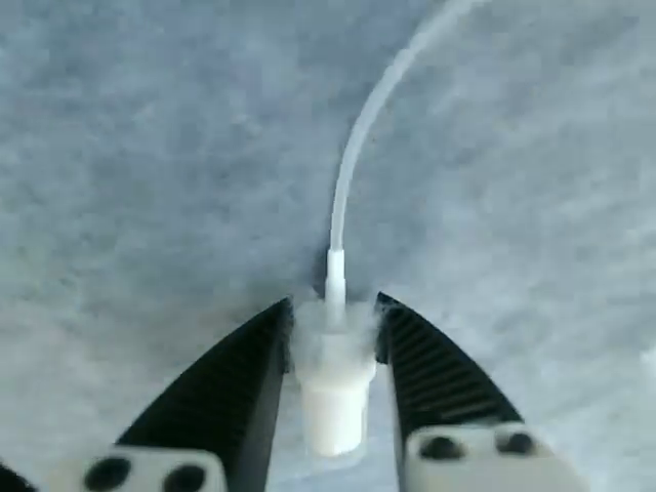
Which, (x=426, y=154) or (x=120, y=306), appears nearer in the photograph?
(x=426, y=154)

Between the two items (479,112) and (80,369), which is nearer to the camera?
(479,112)

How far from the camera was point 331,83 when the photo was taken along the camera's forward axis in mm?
94

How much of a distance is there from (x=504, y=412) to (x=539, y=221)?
47mm

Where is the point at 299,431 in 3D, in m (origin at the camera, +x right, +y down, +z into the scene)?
(-0.010, 0.066, 0.165)

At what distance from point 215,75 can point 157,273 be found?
2.29 inches

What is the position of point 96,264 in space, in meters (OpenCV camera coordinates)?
(-0.062, 0.005, 0.126)

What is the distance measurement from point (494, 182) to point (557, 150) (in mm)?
14

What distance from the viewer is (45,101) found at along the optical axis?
0.326ft

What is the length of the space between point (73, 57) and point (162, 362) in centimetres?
9.3

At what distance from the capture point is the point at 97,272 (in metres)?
0.13

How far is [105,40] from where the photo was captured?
9.2cm

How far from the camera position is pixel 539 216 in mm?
110

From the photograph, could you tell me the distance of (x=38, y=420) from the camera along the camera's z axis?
6.78 inches

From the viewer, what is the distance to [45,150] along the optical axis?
106mm

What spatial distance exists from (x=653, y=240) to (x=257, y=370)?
0.10 meters

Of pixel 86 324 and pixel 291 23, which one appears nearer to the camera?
pixel 291 23

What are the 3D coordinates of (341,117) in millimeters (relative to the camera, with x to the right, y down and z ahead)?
(3, -27, 98)

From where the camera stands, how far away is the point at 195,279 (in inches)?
5.02

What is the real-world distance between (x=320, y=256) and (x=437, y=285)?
0.03 m

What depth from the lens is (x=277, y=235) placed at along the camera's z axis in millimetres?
117
